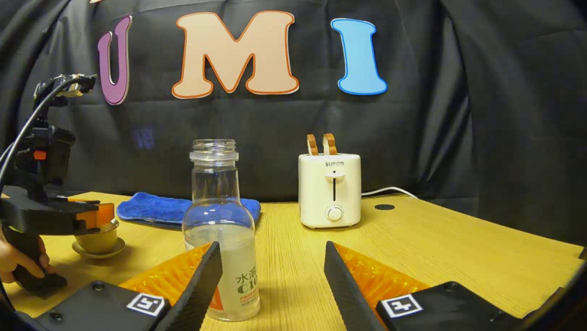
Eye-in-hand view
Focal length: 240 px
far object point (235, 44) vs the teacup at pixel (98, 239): point (235, 44)
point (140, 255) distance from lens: 29.0 centimetres
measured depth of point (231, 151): 17.7 centimetres
